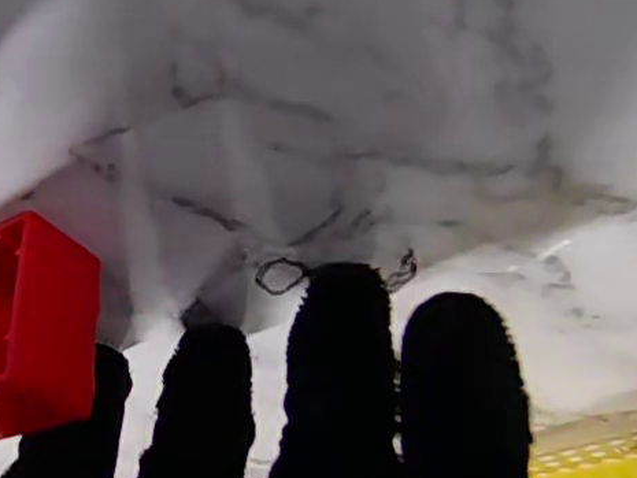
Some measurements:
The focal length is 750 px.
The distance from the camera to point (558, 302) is 166 millimeters.
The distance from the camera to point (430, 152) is 122 millimeters.
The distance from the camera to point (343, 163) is 121 millimeters.
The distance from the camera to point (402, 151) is 120 millimeters.
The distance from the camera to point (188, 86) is 103 millimeters.
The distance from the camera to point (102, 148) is 111 millimeters.
